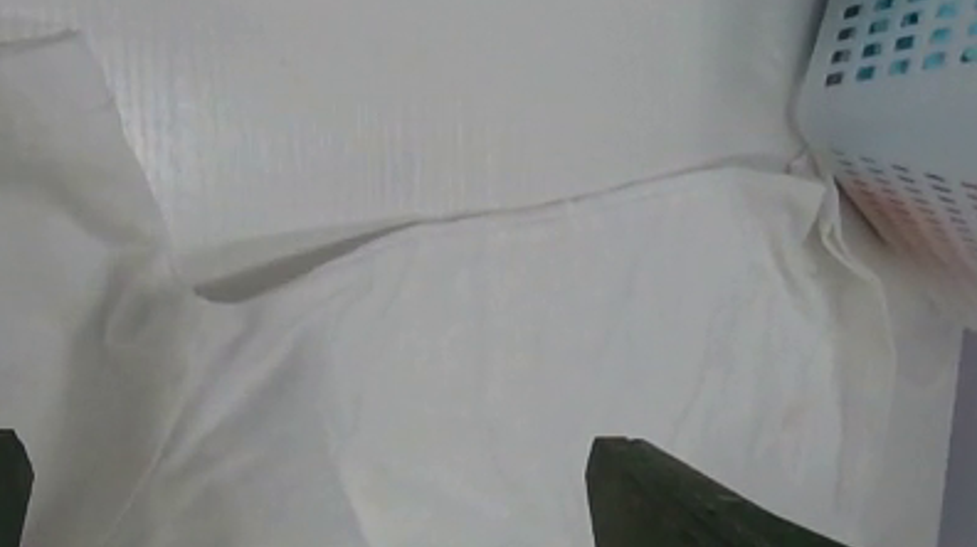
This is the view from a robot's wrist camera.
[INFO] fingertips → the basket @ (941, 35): 0.338 metres
